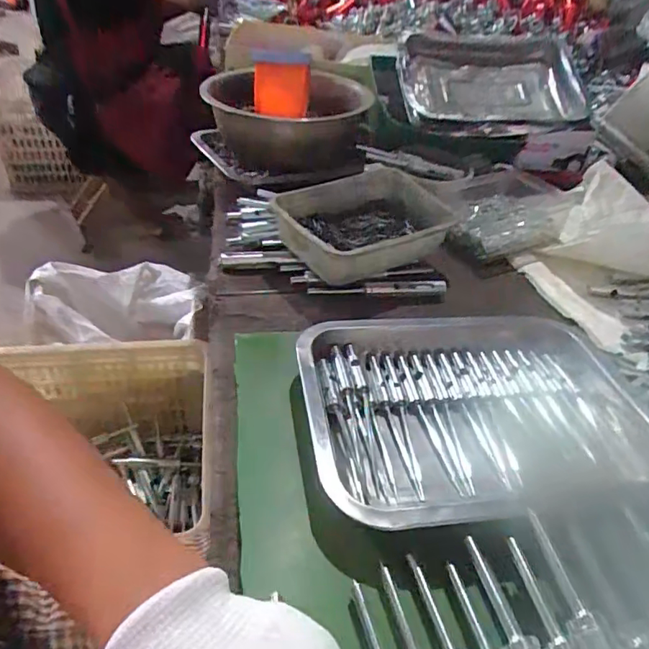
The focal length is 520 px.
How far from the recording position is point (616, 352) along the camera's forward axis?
484mm

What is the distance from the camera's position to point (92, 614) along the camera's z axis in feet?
0.71

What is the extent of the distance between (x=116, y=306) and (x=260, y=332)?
2.387ft

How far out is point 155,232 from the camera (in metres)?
1.77

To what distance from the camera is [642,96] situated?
2.767 feet

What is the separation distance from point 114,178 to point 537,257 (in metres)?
1.46

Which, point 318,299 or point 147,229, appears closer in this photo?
point 318,299

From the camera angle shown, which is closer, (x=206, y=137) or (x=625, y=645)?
(x=625, y=645)

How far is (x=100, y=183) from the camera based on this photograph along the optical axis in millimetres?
1713

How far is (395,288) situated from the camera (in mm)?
537

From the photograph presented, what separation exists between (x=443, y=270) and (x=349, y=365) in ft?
0.79

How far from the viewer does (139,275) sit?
3.747 feet

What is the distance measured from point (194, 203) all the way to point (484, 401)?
1.56 m

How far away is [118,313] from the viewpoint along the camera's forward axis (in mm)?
1086

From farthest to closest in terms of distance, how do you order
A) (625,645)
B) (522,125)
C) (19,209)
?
(19,209) → (522,125) → (625,645)

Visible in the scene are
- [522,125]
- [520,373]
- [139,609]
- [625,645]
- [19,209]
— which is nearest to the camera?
[139,609]

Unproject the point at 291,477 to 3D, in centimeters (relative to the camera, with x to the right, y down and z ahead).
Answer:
(-3.1, 14.1, 47.8)

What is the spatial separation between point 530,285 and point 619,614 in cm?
38.3

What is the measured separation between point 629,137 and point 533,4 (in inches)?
21.94

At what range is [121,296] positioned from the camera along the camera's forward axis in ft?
3.57

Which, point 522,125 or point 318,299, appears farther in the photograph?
point 522,125

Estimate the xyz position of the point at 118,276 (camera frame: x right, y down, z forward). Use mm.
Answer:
(-439, -102, 1104)

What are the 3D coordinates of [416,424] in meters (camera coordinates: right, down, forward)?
(0.072, 0.078, 0.406)
